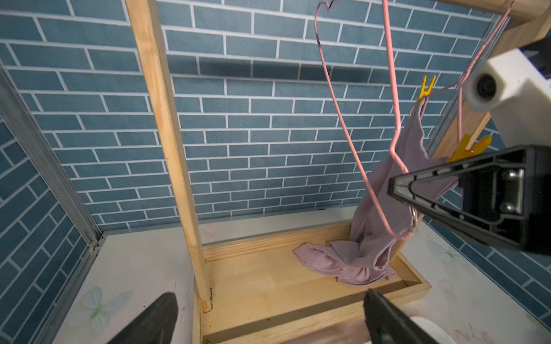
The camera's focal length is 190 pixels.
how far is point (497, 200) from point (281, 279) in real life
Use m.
Roughly 0.45 m in a straight line.
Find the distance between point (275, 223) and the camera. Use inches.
It's 27 in away.
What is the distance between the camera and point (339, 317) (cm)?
Point (339, 317) sits about 42 cm away.
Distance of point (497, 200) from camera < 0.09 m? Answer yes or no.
No
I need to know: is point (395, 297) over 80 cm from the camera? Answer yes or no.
No
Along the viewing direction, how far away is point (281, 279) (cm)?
It's 51 cm away.
